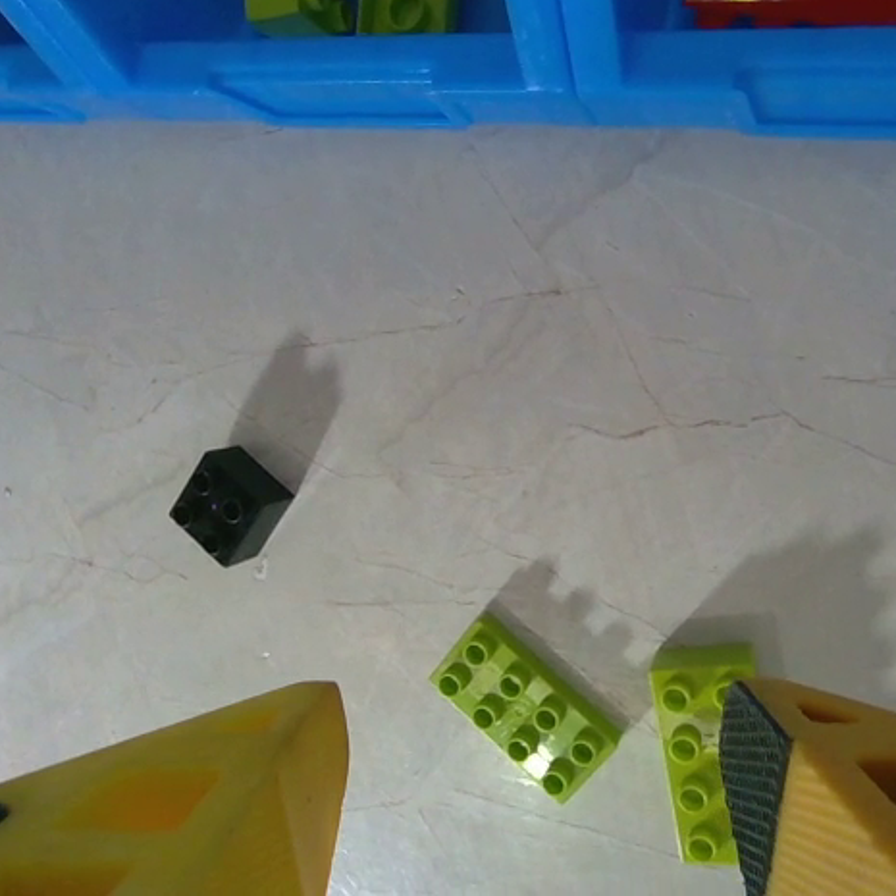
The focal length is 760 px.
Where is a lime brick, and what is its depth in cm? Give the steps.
Location: (555, 733)
Edge pixels: (458, 646), (594, 771)
Apparent span = sqrt((594 - 458)**2 + (771 - 646)**2) = 185 px
True span ~ 6.1 cm
Depth = focal length * true span / apparent span = 760 * 6.1 / 185 = 25.1 cm
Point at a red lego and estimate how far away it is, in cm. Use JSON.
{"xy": [738, 4], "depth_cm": 20.4}
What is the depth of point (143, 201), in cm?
30.1
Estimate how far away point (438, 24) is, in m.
0.24
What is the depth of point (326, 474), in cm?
28.7
